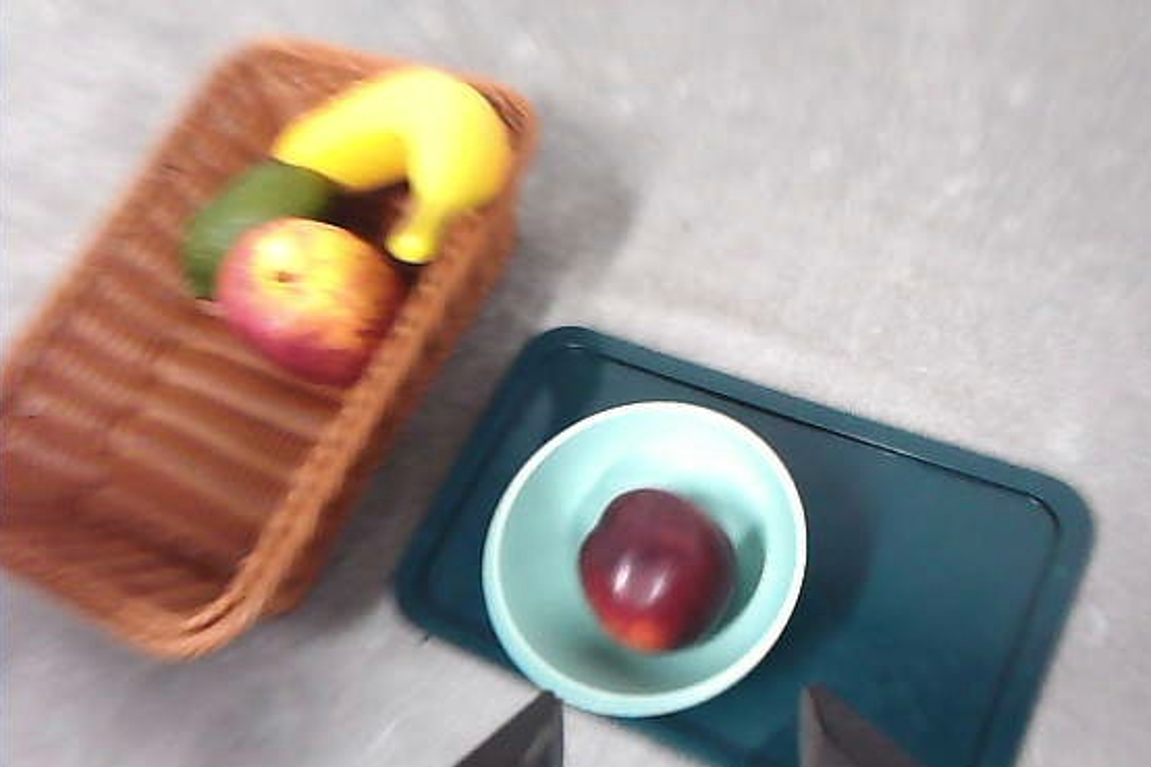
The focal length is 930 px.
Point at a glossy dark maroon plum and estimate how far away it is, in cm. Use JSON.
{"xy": [657, 568], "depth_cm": 33.8}
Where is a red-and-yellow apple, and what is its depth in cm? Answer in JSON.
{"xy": [310, 298], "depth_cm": 40.1}
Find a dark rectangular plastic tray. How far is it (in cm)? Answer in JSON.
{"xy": [962, 603], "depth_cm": 37.1}
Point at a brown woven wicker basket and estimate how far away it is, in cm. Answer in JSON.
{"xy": [142, 489], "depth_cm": 45.9}
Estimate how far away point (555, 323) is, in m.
0.464
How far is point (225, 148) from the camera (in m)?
0.487
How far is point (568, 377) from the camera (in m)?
0.448
